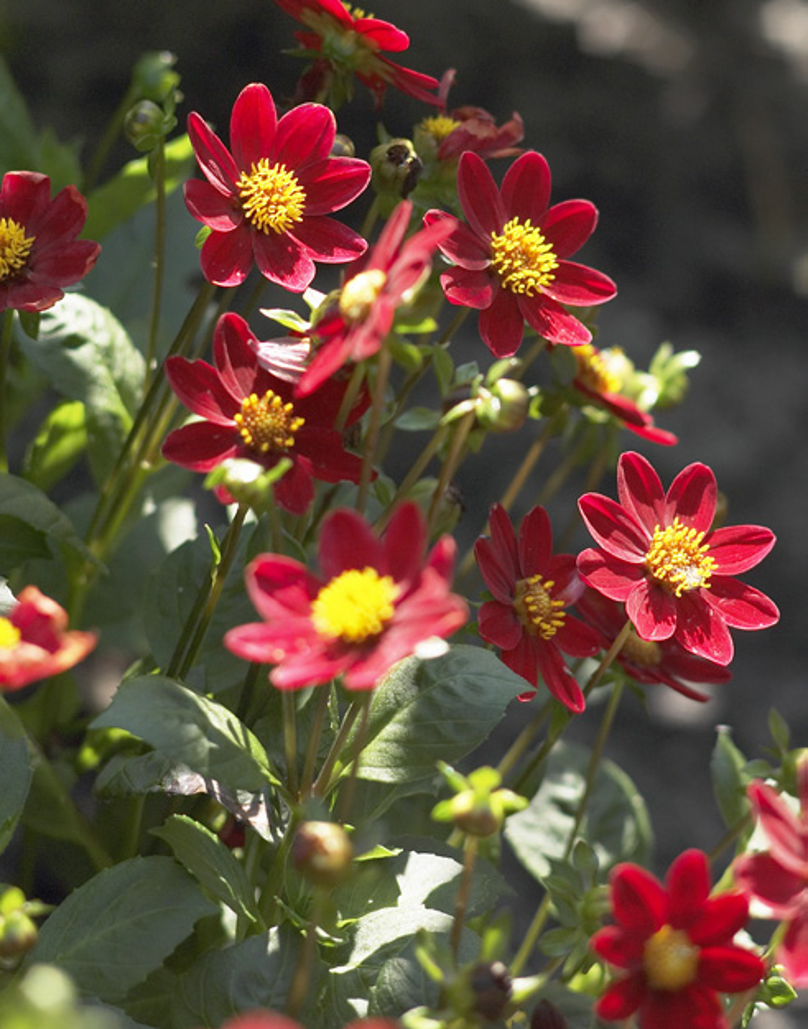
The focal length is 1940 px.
the yellow pollen at (354, 605) vs the spot at pixel (512, 534) farther: the spot at pixel (512, 534)
depth to the green leaf at (122, 926): 66.5 centimetres
the red dahlia bloom facing camera at (351, 603) distance from lens: 57.9 centimetres
depth at the spot at pixel (710, 539): 71.6 centimetres
depth at the spot at pixel (341, 68): 74.6 centimetres
